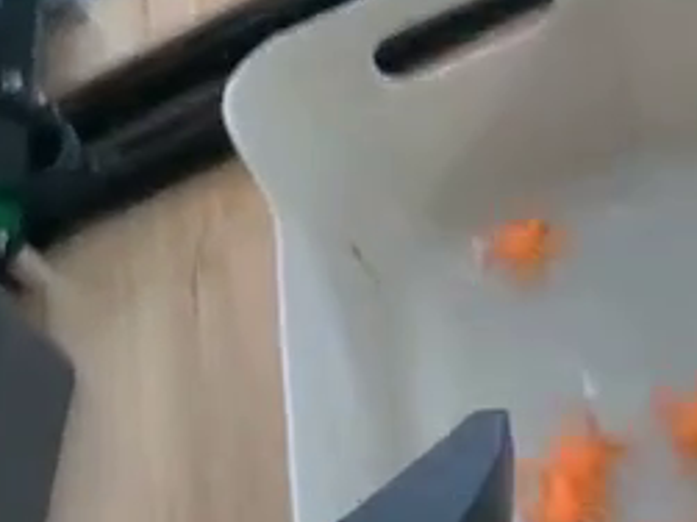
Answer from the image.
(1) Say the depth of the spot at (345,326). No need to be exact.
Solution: Measured from the camera, the spot at (345,326) is 273 mm away.
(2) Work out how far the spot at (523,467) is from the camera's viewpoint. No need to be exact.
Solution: From the viewpoint of this photo, the spot at (523,467) is 244 mm away.
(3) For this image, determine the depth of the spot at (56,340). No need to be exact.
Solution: The spot at (56,340) has a depth from the camera of 372 mm.
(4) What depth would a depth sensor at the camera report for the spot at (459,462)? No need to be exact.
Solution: From the viewpoint of this photo, the spot at (459,462) is 87 mm away.
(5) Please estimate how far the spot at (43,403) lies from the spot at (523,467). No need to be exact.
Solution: The estimated distance from the spot at (523,467) to the spot at (43,403) is 173 mm.
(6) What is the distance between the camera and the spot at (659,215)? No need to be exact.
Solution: The estimated depth of the spot at (659,215) from the camera is 270 mm.
